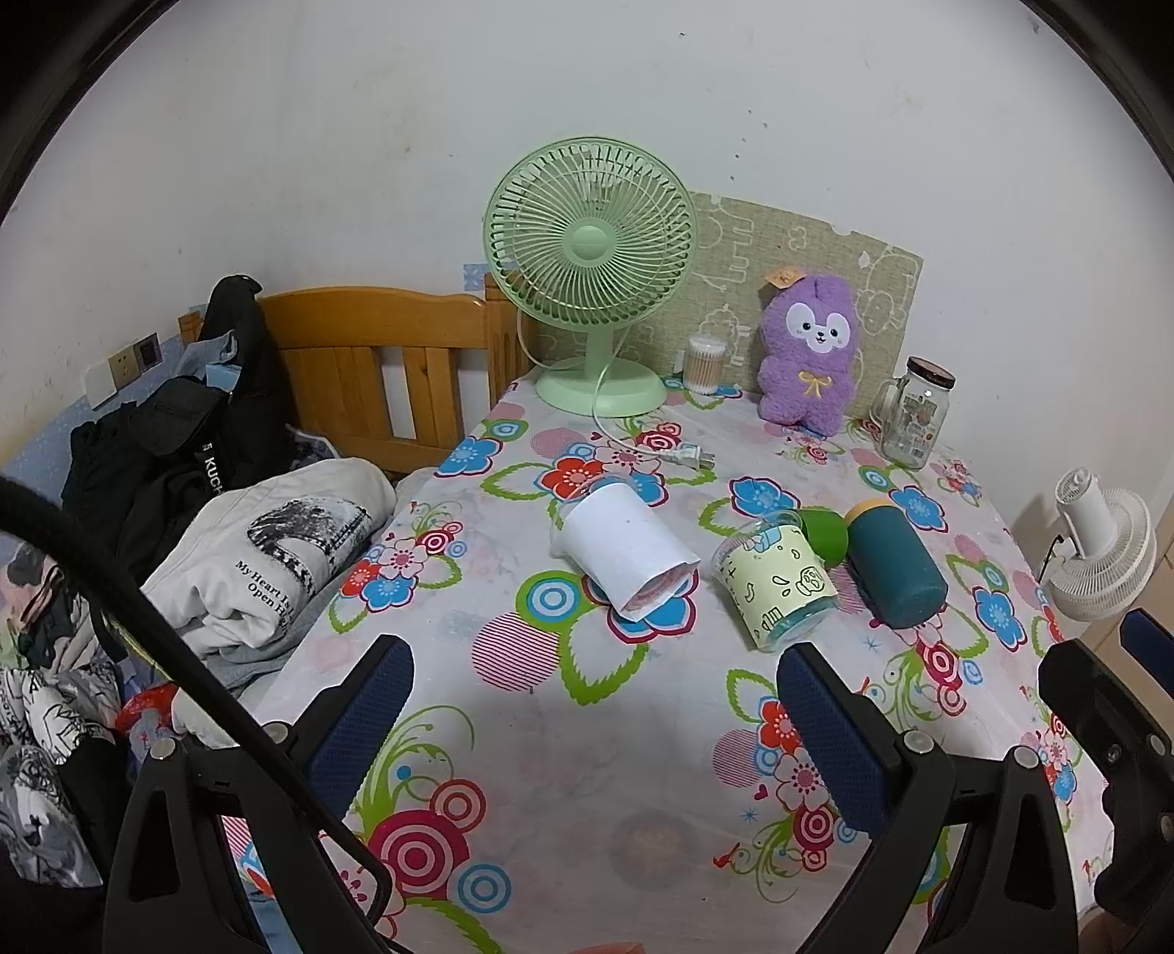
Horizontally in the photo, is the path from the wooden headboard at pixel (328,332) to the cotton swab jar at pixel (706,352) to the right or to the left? Right
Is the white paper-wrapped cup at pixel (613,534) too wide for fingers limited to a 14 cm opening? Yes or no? No
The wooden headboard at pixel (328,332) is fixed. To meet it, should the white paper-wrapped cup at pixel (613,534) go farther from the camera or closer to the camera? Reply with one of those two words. Farther
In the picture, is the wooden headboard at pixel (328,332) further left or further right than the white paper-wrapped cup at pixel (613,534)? Left
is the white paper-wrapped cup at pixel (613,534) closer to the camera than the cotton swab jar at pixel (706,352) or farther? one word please Closer
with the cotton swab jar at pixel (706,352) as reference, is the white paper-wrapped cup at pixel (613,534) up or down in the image Down
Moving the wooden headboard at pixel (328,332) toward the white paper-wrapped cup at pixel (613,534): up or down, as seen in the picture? Down
